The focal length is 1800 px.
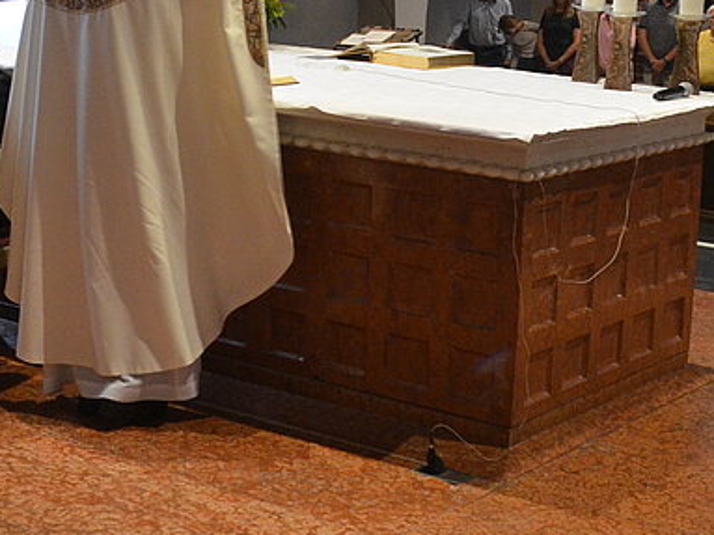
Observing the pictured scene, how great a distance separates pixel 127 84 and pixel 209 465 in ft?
3.60

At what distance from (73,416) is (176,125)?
91cm

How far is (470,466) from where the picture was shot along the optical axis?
16.3ft

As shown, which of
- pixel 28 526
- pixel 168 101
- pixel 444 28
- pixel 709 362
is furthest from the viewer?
pixel 444 28

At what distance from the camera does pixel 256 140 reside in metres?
5.20

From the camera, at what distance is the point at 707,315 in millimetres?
7082

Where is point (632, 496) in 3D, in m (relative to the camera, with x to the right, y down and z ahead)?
(0.73, 0.60, 4.80)

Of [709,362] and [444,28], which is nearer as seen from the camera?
[709,362]

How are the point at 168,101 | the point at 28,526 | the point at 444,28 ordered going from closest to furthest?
the point at 28,526
the point at 168,101
the point at 444,28

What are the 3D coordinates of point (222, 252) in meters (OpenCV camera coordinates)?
(-0.40, -0.05, 5.30)

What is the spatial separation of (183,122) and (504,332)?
3.67 feet

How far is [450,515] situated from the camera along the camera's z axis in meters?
4.56

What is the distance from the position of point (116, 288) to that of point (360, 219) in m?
0.74

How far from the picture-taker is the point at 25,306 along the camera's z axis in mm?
5233

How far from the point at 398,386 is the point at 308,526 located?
0.95m

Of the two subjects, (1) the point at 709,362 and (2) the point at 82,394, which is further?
(1) the point at 709,362

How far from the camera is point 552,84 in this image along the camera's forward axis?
19.8 ft

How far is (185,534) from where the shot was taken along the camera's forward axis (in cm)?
437

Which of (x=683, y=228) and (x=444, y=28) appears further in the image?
(x=444, y=28)

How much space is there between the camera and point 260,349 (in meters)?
5.63

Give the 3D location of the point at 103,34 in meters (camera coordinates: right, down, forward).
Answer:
(-0.73, -0.67, 5.09)

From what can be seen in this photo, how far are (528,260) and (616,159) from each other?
1.69 ft

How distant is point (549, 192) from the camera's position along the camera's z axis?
507 centimetres
